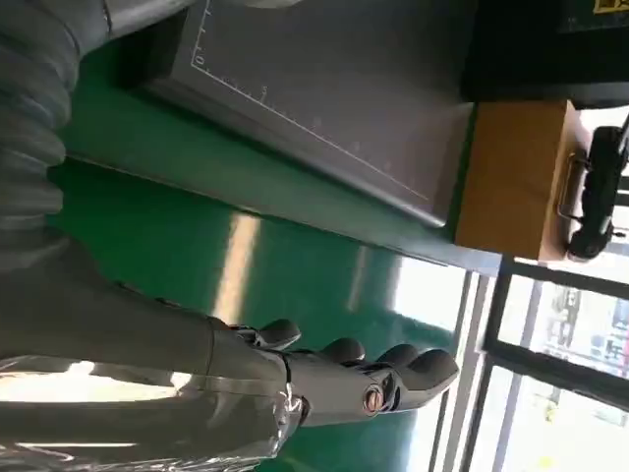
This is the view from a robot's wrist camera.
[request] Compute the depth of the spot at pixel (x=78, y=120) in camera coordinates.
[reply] Somewhere near 214mm.
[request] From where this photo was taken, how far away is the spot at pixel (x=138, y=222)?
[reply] Its depth is about 259mm.
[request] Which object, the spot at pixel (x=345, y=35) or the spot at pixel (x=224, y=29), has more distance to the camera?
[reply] The spot at pixel (x=345, y=35).
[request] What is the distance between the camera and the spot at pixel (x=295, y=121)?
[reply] 281mm from the camera.
